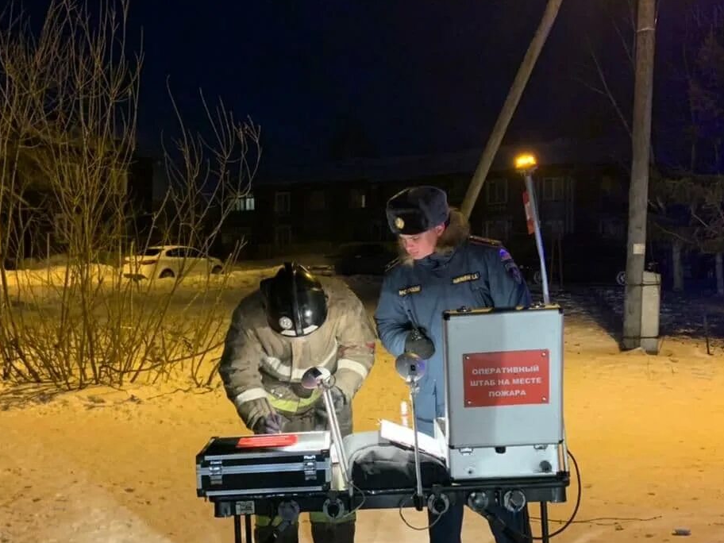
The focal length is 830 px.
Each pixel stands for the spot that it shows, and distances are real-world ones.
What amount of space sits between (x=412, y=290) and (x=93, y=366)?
6688 mm

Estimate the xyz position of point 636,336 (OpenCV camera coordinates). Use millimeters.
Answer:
(4163, 996, 12612)

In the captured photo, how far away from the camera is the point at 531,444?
296 centimetres

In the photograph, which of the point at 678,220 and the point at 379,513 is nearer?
the point at 379,513

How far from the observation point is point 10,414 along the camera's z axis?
330 inches

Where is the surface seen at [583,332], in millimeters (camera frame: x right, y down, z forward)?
(4006, 1099, 14991)

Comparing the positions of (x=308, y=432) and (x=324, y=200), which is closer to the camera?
(x=308, y=432)

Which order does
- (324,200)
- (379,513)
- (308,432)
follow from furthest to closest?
(324,200), (379,513), (308,432)

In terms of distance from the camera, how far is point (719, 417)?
8.58m

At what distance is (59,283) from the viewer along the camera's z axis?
958 cm

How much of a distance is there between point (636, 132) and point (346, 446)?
10459 mm

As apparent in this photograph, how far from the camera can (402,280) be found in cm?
398

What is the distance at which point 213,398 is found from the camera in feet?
31.1

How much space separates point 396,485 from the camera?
3145 millimetres

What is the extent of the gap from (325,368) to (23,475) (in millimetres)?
3708

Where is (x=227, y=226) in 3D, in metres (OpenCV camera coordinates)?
(-7.93, -2.64, 48.64)

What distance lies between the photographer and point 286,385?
4.03 m

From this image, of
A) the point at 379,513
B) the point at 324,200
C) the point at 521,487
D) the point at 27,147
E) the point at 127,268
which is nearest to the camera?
the point at 521,487

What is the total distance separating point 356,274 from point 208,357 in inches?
822

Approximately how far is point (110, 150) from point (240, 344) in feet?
17.3

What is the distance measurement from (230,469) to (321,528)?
1206mm

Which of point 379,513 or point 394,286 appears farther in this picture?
point 379,513

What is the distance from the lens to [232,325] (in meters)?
4.08
